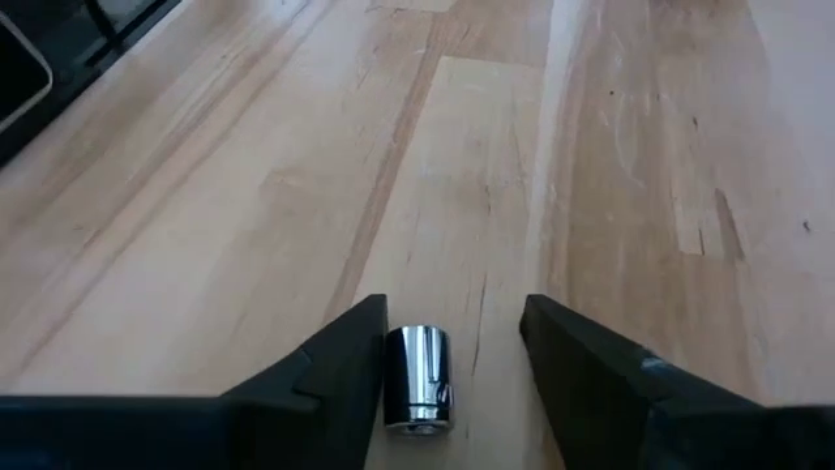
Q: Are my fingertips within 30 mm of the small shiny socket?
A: No
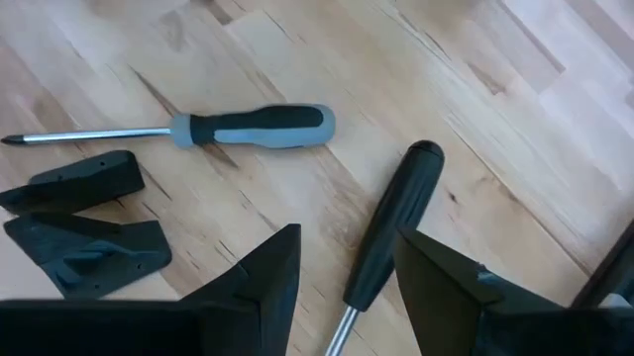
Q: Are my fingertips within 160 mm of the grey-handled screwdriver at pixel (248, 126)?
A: Yes
